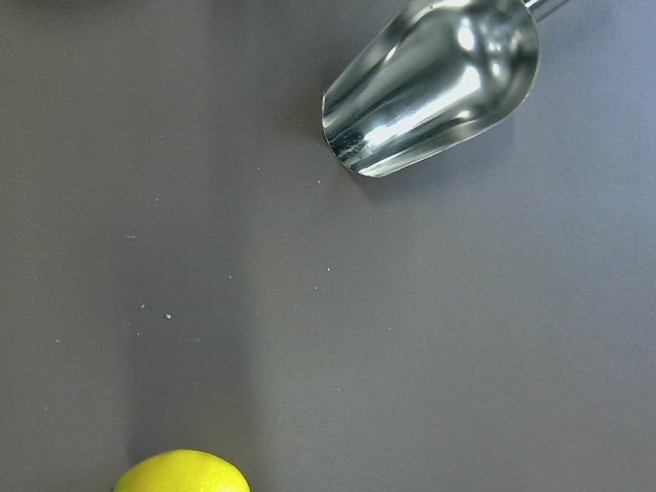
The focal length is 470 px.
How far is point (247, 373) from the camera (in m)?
0.341
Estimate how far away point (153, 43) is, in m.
0.336
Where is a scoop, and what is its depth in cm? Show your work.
Location: (431, 86)
Edge pixels: (394, 19), (494, 123)
Size in pixels = √((494 - 394)² + (123 - 19)²) = 144 px
Physical size ≈ 9.5 cm
Depth = focal length · physical size / size in pixels = 470 · 9.5 / 144 = 31.0 cm
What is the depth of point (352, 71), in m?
0.317
